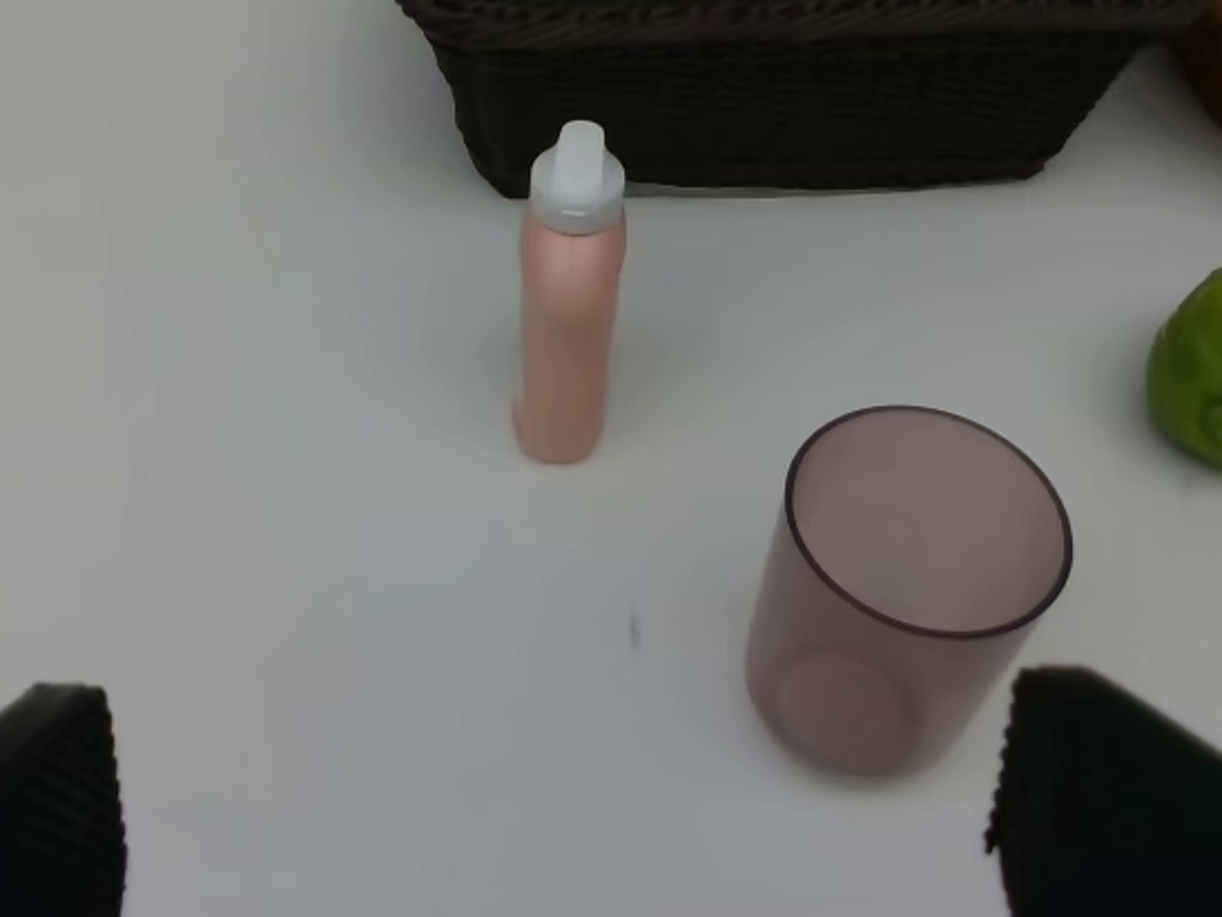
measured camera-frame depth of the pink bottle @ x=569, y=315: 414 millimetres
